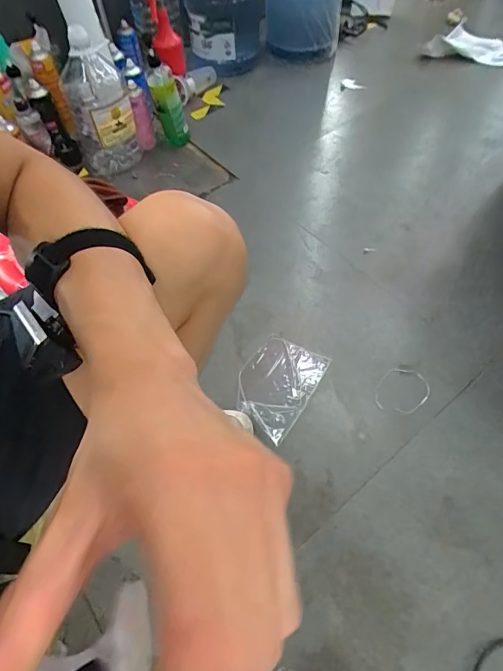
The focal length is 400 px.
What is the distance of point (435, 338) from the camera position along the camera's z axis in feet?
2.711

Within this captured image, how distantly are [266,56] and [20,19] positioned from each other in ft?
2.472

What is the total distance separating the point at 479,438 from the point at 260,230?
0.682 meters

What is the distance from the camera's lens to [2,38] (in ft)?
3.750

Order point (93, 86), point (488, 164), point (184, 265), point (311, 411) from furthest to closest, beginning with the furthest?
1. point (488, 164)
2. point (93, 86)
3. point (311, 411)
4. point (184, 265)

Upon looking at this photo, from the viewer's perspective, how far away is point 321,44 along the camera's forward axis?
143.7 centimetres

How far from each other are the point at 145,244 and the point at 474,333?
0.756 m

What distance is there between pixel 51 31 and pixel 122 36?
10.23 inches

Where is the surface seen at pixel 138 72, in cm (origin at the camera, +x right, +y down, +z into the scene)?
(-33.1, -77.1, 116.3)

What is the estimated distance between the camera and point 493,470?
26.77 inches

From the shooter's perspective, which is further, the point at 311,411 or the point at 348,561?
the point at 311,411

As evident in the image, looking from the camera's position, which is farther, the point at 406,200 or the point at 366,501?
the point at 406,200

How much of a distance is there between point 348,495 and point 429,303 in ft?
1.501

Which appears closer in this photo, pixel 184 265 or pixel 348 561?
pixel 184 265

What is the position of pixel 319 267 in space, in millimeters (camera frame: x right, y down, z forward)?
(167, -167, 971)

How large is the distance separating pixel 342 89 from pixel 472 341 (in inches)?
46.30

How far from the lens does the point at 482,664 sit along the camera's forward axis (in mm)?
543

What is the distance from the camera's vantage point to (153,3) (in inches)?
49.76

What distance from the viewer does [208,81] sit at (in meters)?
1.457

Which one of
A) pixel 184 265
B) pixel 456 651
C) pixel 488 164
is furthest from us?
pixel 488 164

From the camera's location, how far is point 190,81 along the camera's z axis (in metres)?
1.299

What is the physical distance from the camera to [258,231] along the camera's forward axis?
1.038 metres

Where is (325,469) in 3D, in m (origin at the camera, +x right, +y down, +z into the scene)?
(0.132, 0.240, 0.711)
